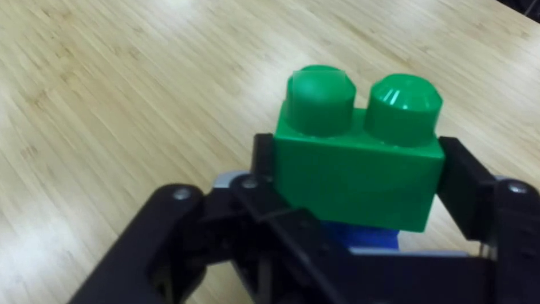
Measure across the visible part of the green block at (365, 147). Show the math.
True span ≈ 6.0 cm
Endpoints: (274, 137), (444, 157)
Span in pixels = √((444 − 274)² + (157 − 137)²) = 171 px
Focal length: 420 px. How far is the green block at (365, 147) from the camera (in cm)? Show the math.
Distance = focal length × true span / span in pixels = 420 × 6.0 / 171 = 14.7 cm
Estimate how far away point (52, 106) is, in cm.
27.4
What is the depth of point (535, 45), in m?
0.344
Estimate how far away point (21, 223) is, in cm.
22.6
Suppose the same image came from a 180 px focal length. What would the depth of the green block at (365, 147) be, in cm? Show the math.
Distance = focal length × true span / span in pixels = 180 × 6.0 / 171 = 6.3 cm
